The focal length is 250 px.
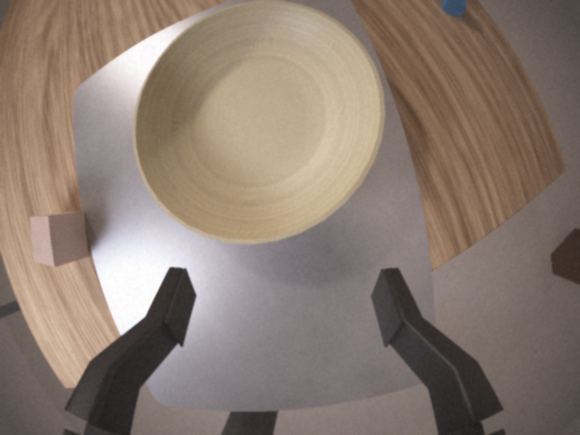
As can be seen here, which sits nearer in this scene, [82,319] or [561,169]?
[561,169]

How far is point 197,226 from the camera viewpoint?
0.161 meters

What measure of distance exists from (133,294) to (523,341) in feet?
6.706

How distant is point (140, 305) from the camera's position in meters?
0.212

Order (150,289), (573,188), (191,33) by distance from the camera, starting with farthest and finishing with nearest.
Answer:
1. (573,188)
2. (150,289)
3. (191,33)

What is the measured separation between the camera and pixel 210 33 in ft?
0.511

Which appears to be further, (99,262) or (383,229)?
(99,262)

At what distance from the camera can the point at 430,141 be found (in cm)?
17.0

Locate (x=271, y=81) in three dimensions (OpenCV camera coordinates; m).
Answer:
(-0.014, -0.105, 0.175)

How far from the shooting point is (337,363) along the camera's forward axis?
0.195 meters

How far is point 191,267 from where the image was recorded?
20.1cm

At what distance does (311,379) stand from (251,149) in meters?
0.205

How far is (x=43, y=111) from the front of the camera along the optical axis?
0.212 m

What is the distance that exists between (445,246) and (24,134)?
56.5 cm

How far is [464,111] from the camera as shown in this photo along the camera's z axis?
0.537ft

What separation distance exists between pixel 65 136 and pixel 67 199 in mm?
78

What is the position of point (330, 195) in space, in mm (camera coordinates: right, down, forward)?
(25, -14, 157)
